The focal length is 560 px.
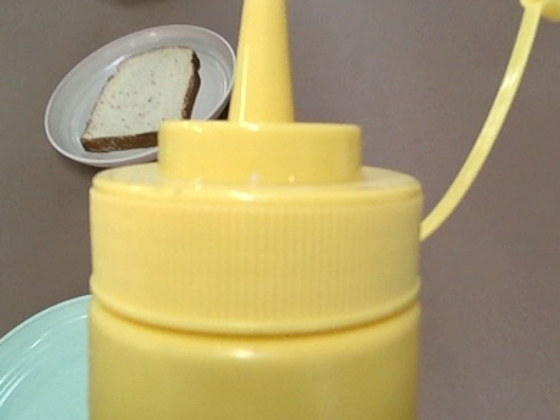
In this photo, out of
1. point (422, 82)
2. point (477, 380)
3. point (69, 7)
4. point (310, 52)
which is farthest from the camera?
point (69, 7)

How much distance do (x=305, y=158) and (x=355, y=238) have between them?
0.015 meters

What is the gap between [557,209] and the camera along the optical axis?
15.43 inches

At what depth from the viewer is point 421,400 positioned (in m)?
0.337

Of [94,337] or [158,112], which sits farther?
[158,112]

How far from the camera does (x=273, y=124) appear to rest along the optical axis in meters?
0.083

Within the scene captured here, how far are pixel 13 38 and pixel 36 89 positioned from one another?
0.135 m

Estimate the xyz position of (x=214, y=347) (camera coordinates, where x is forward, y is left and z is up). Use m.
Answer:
(0.077, 0.009, -0.019)

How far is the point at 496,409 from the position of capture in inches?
12.70

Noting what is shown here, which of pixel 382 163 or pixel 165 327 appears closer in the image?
pixel 165 327

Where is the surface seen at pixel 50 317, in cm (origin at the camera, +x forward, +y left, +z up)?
(41.0, 16.5, -7.7)

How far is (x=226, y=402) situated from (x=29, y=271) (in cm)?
44.3

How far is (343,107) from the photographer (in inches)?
19.90

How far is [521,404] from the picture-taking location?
321mm

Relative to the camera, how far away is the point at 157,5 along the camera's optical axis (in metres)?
0.688

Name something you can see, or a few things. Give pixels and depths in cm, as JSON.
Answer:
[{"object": "upright yellow squeeze bottle", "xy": [254, 327], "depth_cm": 7.5}]

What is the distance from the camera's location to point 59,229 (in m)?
0.493
